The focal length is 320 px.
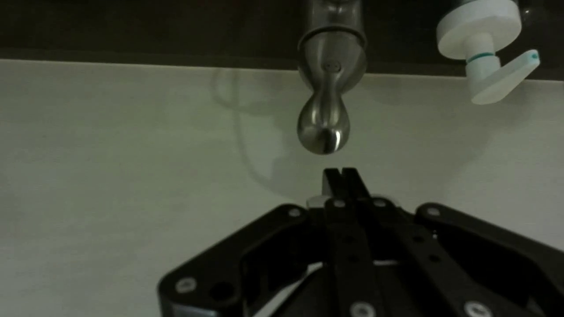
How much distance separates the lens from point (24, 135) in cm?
34.9

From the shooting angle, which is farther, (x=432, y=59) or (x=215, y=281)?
(x=432, y=59)

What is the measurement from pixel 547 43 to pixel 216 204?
0.362m

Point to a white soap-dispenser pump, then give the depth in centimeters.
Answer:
(482, 46), 25.1 centimeters

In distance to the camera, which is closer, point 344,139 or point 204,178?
point 344,139

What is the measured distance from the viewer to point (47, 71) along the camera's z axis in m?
0.351

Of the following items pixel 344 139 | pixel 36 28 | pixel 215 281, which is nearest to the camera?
pixel 215 281

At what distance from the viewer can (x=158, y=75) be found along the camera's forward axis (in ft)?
1.148

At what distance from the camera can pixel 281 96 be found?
0.348 metres

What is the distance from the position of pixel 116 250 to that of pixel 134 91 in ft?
0.565

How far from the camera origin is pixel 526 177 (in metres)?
0.343

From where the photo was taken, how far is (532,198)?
1.124 feet

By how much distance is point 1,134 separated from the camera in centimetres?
34.8

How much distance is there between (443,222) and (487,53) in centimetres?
19.7

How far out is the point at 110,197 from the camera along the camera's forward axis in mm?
348

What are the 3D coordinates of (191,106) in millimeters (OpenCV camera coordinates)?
(-100, -58, 349)

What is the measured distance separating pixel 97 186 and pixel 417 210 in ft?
1.103

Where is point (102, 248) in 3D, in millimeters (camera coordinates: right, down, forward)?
(-194, 95, 345)
